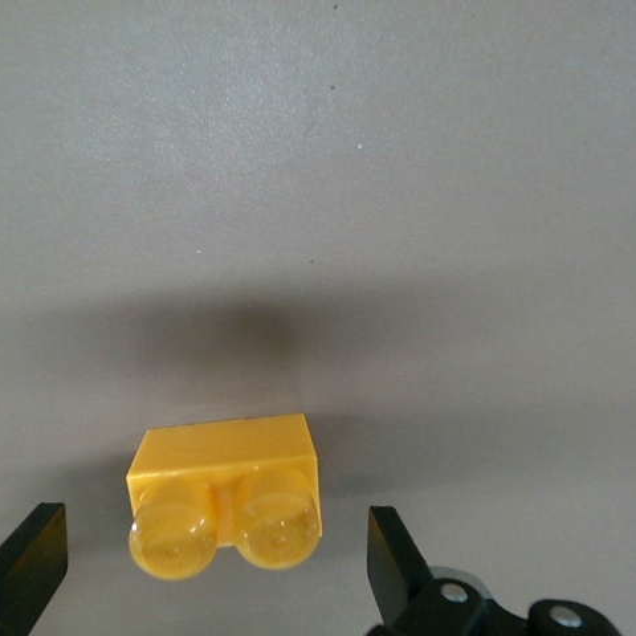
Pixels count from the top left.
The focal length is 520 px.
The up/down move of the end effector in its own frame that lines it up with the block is 1.0 cm up.
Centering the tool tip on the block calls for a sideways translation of 0.4 cm right.
